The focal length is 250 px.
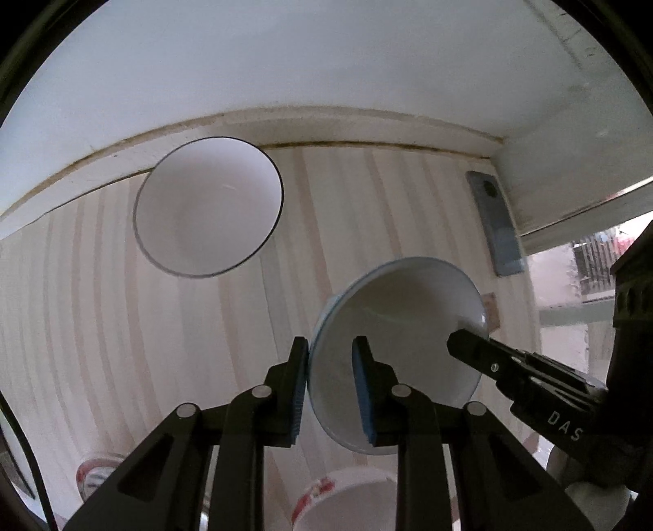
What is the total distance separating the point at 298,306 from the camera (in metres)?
0.236

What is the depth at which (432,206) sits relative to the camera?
302 millimetres

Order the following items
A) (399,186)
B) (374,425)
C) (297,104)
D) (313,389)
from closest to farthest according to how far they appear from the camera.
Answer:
(374,425) < (313,389) < (297,104) < (399,186)

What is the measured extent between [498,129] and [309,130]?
13.43 inches

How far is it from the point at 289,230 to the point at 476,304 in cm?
18.2

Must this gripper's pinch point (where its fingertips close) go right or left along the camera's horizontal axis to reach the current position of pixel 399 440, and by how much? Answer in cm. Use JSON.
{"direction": "right", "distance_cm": 2.1}

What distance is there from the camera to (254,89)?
0.198 metres

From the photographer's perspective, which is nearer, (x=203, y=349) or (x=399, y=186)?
(x=203, y=349)

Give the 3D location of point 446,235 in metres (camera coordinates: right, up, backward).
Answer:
(0.152, 0.054, -0.300)

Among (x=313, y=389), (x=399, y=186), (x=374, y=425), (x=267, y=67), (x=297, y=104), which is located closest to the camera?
(x=374, y=425)

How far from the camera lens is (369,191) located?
0.279 meters

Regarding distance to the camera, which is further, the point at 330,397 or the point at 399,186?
the point at 399,186

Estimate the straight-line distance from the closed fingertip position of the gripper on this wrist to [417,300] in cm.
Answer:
6.1

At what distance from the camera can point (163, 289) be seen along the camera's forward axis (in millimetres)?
203

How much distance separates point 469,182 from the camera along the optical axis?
338mm

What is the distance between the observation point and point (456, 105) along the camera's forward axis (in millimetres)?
263

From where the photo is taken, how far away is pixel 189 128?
0.211 metres

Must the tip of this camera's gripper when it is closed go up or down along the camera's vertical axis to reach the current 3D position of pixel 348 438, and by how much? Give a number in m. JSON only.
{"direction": "down", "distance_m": 0.048}

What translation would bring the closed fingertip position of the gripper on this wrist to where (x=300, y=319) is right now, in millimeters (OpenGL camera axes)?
(-27, -5, -103)

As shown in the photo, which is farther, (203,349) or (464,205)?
(464,205)

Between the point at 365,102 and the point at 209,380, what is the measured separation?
350mm

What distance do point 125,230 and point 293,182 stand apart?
19.5 centimetres

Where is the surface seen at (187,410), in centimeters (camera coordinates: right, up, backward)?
(-4.6, -4.3, -6.2)

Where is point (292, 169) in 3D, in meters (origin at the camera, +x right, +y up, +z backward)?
(-0.042, 0.119, -0.259)

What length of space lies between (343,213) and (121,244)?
0.247 metres

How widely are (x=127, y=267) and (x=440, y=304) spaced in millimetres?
282

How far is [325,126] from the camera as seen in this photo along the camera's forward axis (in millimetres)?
270
